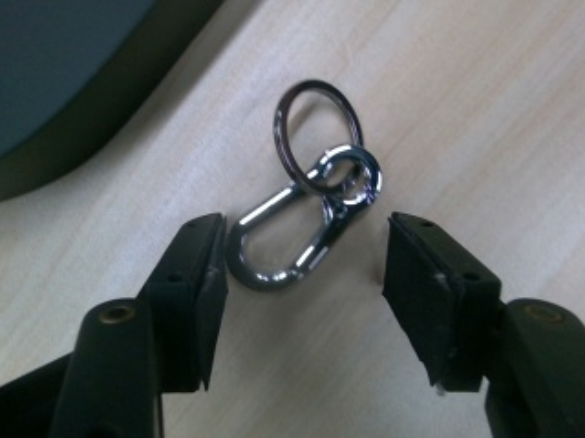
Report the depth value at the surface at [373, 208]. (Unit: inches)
4.5 in
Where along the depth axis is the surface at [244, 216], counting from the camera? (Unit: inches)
4.4 in
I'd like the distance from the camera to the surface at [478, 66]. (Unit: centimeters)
11.5 cm
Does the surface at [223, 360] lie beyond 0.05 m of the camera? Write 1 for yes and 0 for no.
1
